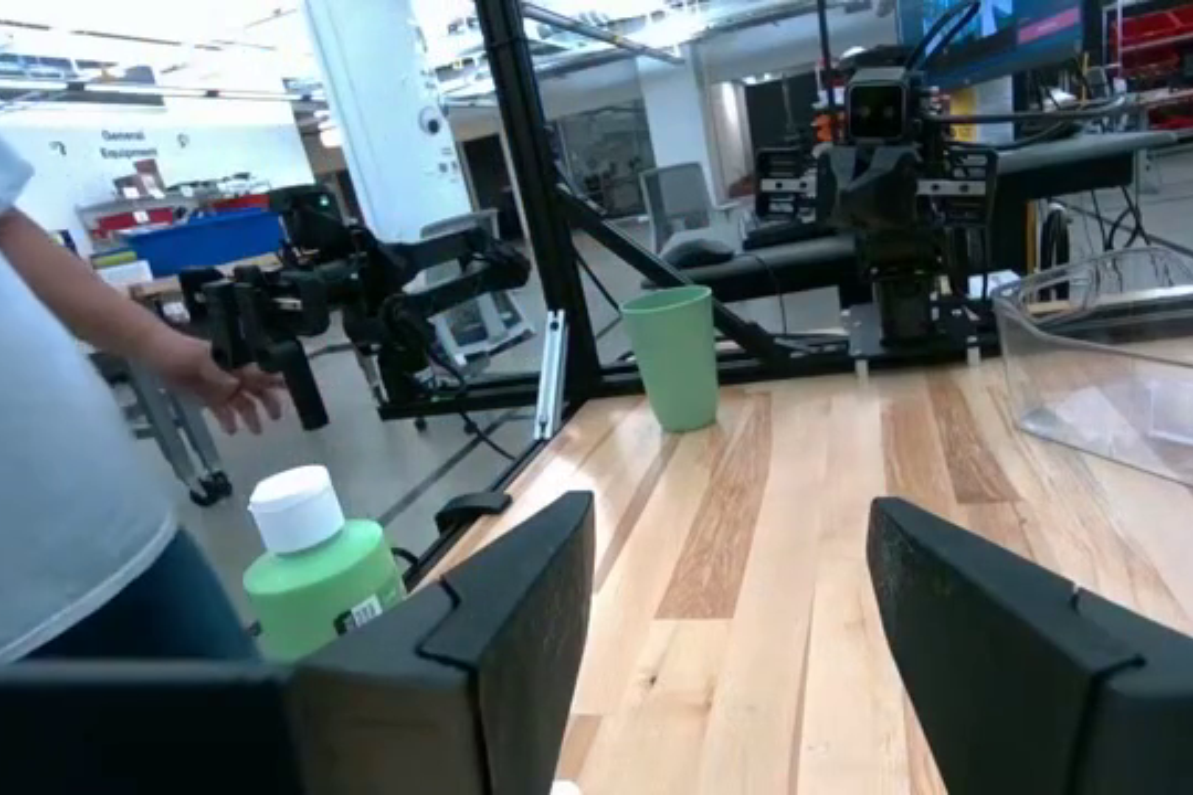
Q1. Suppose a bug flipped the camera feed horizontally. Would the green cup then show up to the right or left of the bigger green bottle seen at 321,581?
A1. left

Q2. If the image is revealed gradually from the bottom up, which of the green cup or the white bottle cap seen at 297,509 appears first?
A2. the white bottle cap

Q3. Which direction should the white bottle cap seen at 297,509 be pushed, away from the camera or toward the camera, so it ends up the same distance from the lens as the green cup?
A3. away from the camera

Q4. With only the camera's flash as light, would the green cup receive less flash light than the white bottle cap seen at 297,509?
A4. yes

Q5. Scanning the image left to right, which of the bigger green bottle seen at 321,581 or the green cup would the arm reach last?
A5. the green cup

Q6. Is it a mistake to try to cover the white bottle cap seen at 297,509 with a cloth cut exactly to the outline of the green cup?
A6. no

